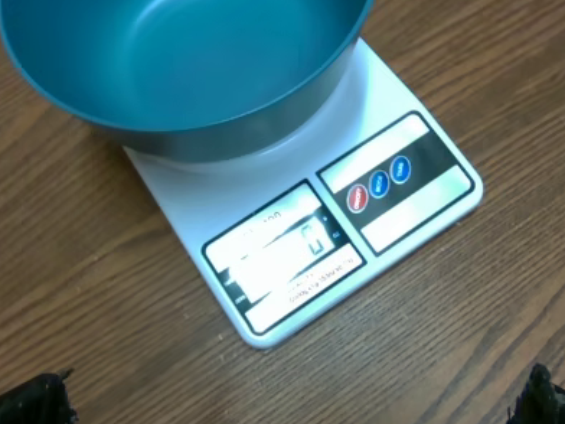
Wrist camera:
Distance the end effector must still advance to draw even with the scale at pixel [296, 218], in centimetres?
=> 15.6cm
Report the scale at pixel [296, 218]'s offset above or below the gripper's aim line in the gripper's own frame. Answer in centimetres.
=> down: 2.9cm
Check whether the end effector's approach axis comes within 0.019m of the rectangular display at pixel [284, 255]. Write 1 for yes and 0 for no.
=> 0
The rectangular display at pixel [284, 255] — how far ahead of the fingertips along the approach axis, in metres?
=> 0.143m
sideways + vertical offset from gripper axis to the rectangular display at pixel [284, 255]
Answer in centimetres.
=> left: 0.8cm, down: 4.4cm
